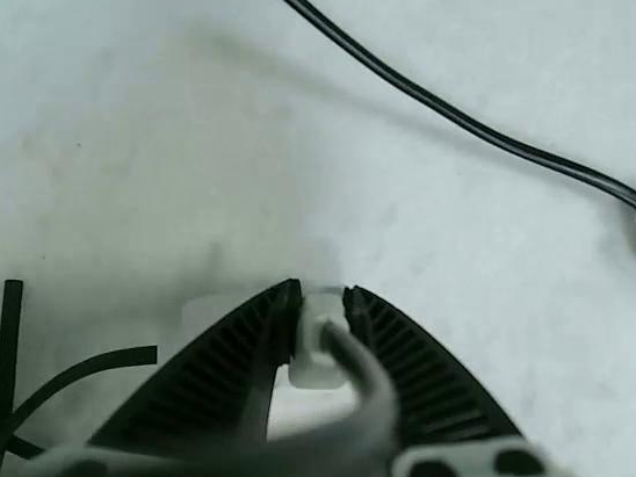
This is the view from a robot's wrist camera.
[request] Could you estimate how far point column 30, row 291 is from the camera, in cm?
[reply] About 16.2 cm.
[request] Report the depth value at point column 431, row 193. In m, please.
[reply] About 0.171 m.
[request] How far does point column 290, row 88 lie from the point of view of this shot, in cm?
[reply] About 17.1 cm.
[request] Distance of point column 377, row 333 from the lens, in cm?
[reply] About 11.5 cm.
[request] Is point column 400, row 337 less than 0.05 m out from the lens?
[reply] No.
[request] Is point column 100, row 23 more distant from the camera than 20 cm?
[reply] No.
